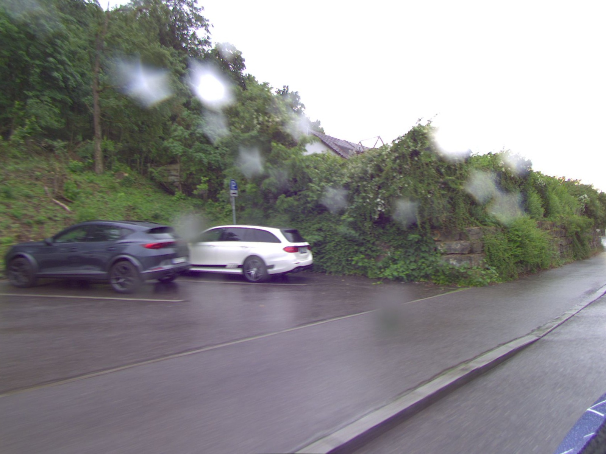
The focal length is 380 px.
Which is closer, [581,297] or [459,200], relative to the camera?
[581,297]

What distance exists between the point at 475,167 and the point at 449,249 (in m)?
2.69

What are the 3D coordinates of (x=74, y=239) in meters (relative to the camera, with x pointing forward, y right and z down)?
(8.32, -5.11, 0.26)

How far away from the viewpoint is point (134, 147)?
23.6 meters

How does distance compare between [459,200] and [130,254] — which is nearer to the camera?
[130,254]

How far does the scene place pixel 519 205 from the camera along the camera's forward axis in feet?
41.0

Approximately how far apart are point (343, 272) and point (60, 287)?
24.6ft

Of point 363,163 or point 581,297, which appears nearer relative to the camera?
point 581,297

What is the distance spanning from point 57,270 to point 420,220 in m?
9.09

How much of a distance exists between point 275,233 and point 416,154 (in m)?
4.72

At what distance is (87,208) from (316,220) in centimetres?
865

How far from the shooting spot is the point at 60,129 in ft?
101

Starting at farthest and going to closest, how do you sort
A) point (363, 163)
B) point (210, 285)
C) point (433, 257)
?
1. point (363, 163)
2. point (433, 257)
3. point (210, 285)

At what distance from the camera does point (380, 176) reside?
1136 centimetres

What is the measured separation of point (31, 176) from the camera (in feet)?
53.7

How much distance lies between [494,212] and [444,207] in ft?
8.31

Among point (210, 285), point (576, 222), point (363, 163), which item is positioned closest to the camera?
point (210, 285)

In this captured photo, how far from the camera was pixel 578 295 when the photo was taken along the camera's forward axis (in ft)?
27.4

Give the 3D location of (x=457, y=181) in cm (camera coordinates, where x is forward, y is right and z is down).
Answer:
(1050, 429, -124)

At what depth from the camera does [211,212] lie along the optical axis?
1797 centimetres

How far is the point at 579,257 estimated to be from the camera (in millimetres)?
18638

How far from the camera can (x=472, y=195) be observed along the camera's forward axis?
11463 mm

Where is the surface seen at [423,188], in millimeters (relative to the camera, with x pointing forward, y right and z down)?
(10468, 3344, -1033)
